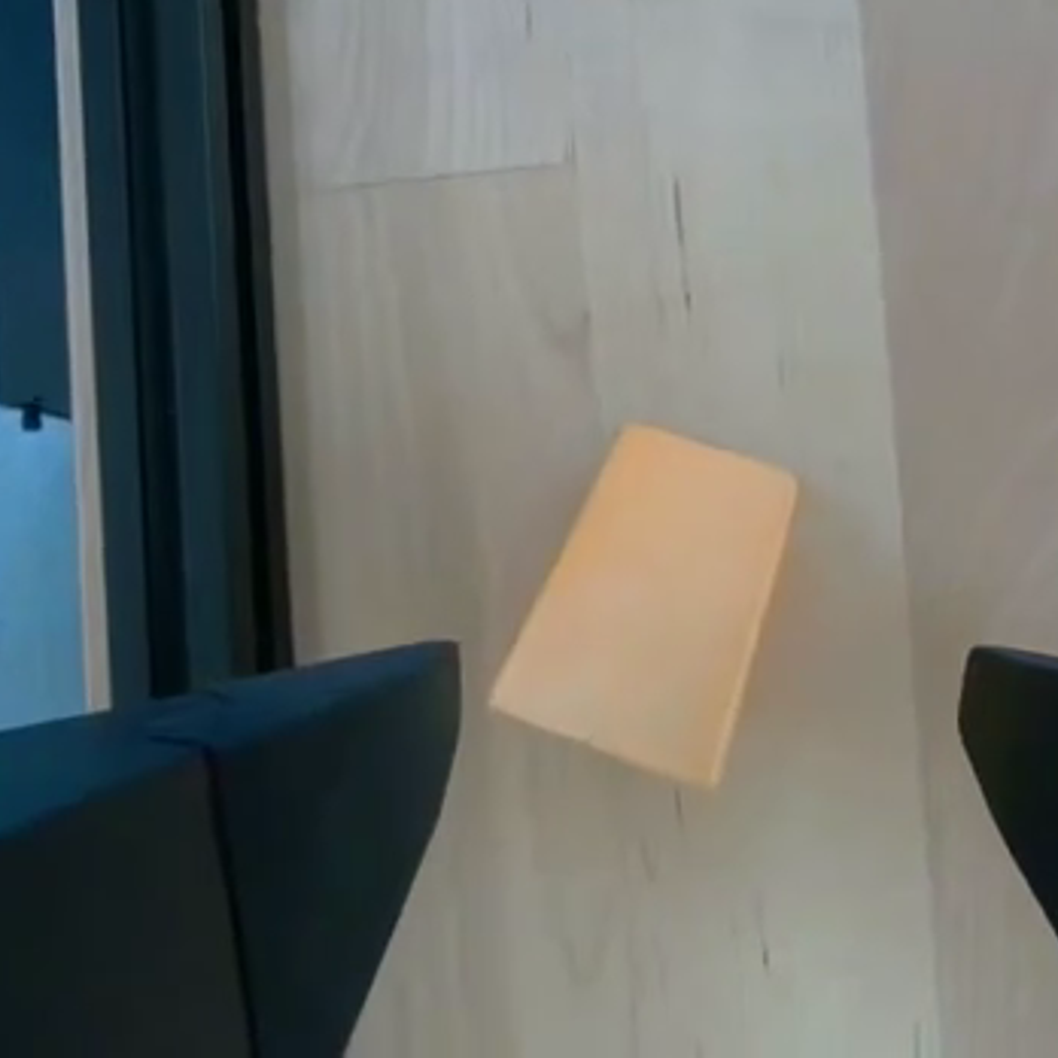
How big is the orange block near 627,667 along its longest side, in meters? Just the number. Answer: 0.050
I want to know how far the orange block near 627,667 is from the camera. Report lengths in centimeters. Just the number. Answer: 15.2
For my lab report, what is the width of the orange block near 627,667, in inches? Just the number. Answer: 1.3
